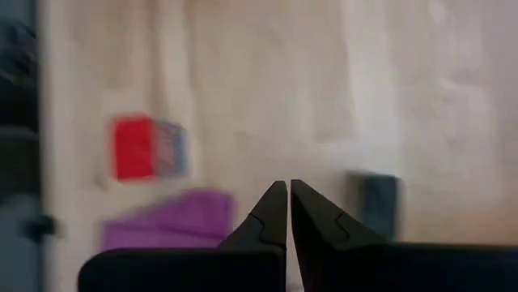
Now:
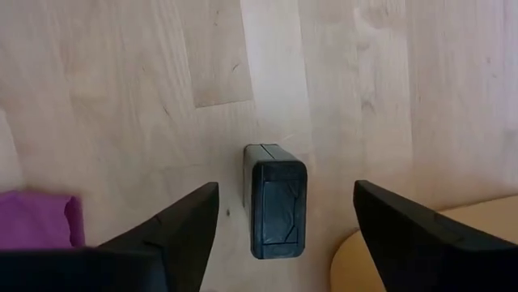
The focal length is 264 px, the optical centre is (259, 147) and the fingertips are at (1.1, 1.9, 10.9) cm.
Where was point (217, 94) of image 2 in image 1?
[330, 135]
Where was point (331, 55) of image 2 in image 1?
[421, 106]
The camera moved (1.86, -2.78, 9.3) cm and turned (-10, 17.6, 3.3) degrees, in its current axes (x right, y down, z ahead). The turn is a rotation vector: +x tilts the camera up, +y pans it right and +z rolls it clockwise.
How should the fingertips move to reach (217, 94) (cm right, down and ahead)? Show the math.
Same point in image 1: (330, 135)
Lens distortion: small
Corrected for the turn = (330, 135) rotated by (10, -17.6, -3.3) degrees = (246, 87)
Parallax in x = 246 - 217 = 29 px
Pixels from centre = 246 - 259 = -13 px
Depth = (focal length * move right - pixels from centre * move ahead) / parallax = (264 * 1.86 - (-13) * 9.3) / 29 = (491.04 - (-120.9)) / 29 = 611.94 / 29 = 21.1 cm
Right of the camera = (x - centre x) * depth / focal length = (217 - 259) * 21.1 / 264 = -3.4 cm
Down from the camera = (y - centre y) * depth / focal length = (94 - 147) * 21.1 / 264 = -4.2 cm
From the fingertips = (right, down, depth) - fingertips = (-3.4, -4.2, 21.1) - (1.1, 1.9, 10.9) = (-4.5, -6.1, 10.2) cm
Between the fingers? no
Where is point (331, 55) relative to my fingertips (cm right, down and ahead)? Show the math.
Same point in image 1: (421, 106)
Lens distortion: small
Corrected for the turn = (421, 106) rotated by (10, -17.6, -3.3) degrees = (325, 59)
Parallax in x = 325 - 331 = -6 px, too small to triangulate
Depth: about 21.7 cm
Right of the camera = (x - centre x) * depth / focal length = (331 - 259) * 21.7 / 264 = 5.9 cm
Down from the camera = (y - centre y) * depth / focal length = (55 - 147) * 21.7 / 264 = -7.6 cm
From the fingertips = (right, down, depth) - fingertips = (5.9, -7.6, 21.7) - (1.1, 1.9, 10.9) = (4.8, -9.5, 10.8) cm
Between the fingers? no
